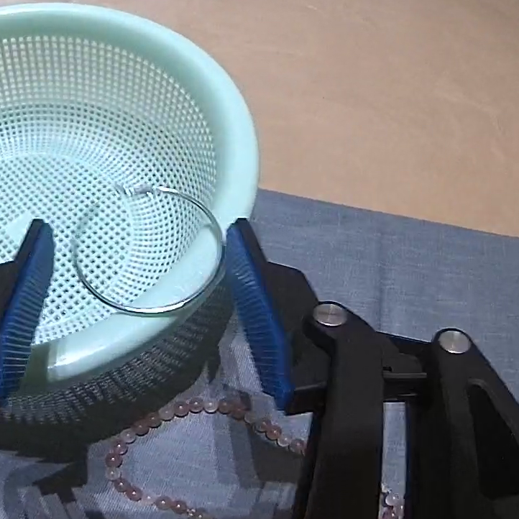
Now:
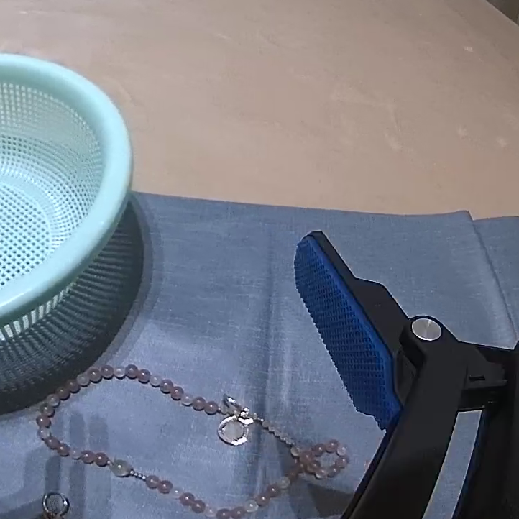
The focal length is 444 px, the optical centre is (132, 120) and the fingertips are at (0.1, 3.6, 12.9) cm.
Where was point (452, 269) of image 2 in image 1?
out of view
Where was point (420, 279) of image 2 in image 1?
out of view
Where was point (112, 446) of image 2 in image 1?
[193, 491]
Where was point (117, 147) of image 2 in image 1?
[239, 131]
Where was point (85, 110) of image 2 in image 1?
[190, 80]
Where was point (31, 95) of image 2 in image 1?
[119, 57]
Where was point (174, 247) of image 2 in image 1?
[277, 254]
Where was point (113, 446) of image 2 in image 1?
[194, 492]
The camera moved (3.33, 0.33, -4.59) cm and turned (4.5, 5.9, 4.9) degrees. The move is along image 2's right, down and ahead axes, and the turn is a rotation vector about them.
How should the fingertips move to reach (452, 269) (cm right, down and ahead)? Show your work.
In image 1: out of view, so can't triangulate
Depth by eye ≈ 21.0 cm
Right of the camera ≈ 19.7 cm
Down from the camera ≈ 9.2 cm
Offset = (right, down, depth) - fingertips = (19.7, 9.2, 21.0) - (0.1, 3.6, 12.9) = (19.6, 5.6, 8.1) cm
If I closed now, would that point be between the fingertips? no
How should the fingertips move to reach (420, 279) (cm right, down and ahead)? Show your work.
In image 1: out of view, so can't triangulate
Depth by eye ≈ 21.0 cm
Right of the camera ≈ 17.1 cm
Down from the camera ≈ 9.4 cm
Offset = (right, down, depth) - fingertips = (17.1, 9.4, 21.0) - (0.1, 3.6, 12.9) = (17.0, 5.8, 8.1) cm
If I closed now, would that point be between the fingertips? no
